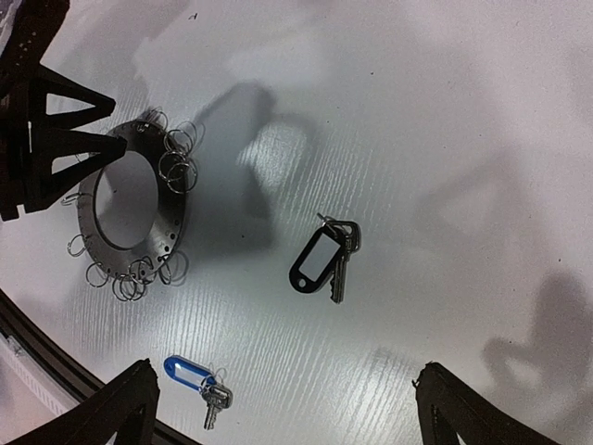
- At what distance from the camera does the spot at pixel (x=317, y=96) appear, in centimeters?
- Around 19.9 centimeters.
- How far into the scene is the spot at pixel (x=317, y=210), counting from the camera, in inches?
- Around 7.8 inches.
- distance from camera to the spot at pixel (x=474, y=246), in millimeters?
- Around 171 millimeters.
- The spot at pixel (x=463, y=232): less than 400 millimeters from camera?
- Yes.
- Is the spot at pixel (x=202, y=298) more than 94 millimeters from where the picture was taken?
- Yes.
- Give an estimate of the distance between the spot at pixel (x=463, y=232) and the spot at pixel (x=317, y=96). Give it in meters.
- Around 0.128 meters.
